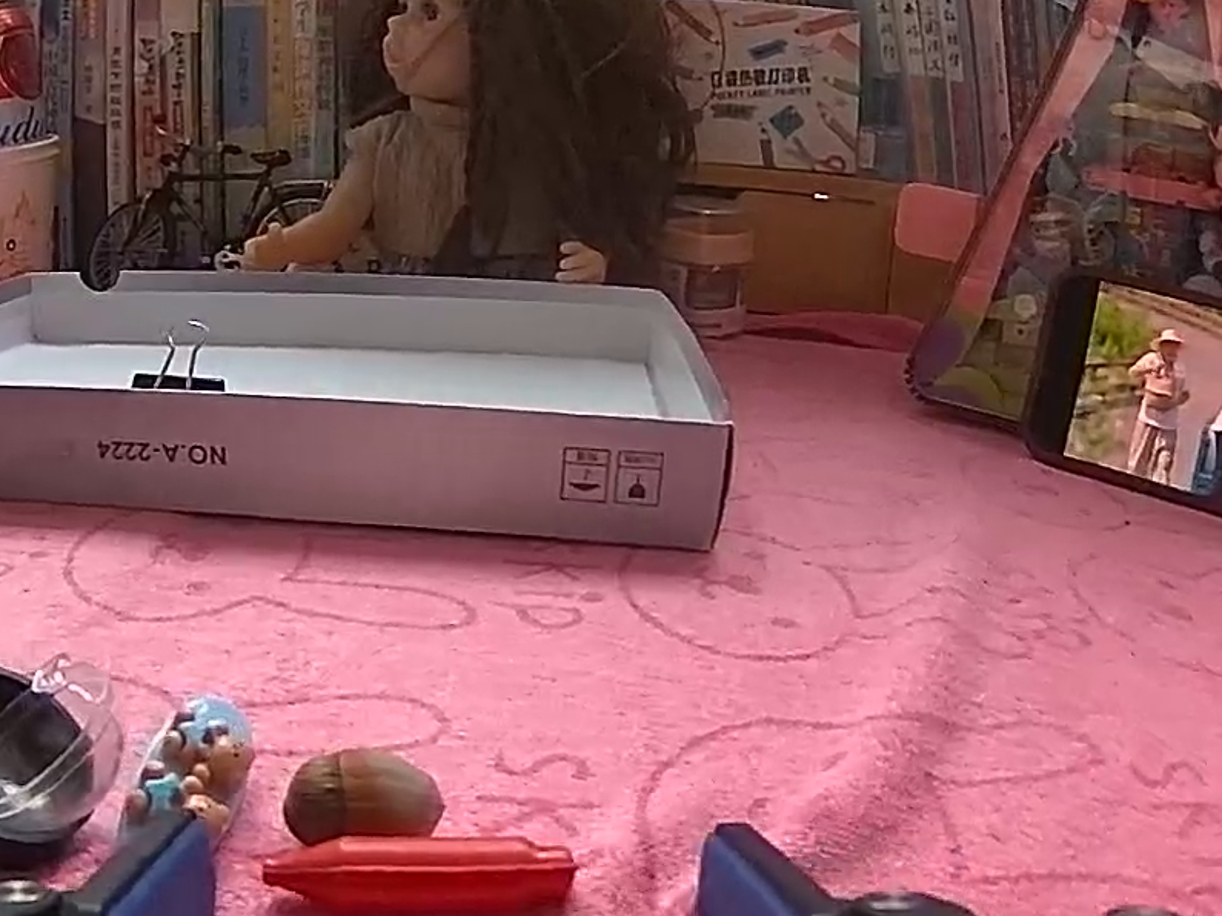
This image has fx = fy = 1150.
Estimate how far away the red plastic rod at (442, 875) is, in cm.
16.6
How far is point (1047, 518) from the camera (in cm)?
34.3
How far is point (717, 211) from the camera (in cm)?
56.9
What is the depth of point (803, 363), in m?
0.546
